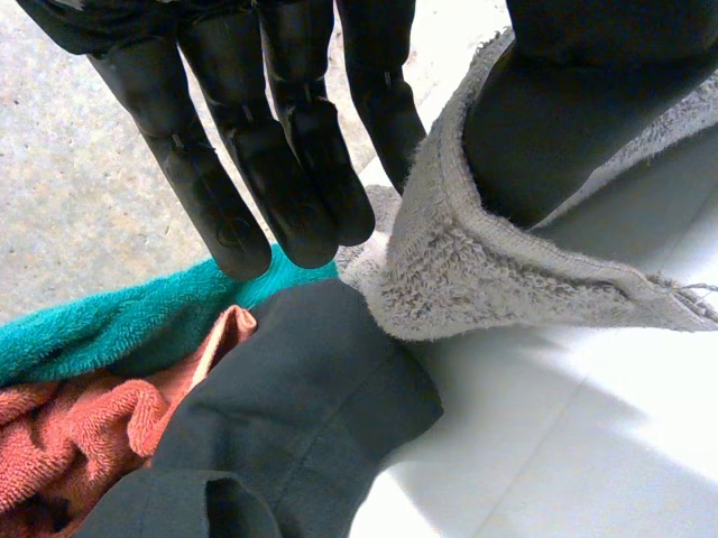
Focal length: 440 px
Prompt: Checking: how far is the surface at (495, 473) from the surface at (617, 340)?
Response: approx 2.8 inches

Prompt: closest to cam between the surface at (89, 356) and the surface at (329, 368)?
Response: The surface at (329, 368) is nearer the lens.

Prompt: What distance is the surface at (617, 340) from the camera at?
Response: About 6.7 inches from the camera.

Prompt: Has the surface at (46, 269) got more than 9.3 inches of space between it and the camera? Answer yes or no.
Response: yes

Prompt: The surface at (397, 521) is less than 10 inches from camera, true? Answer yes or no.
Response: yes

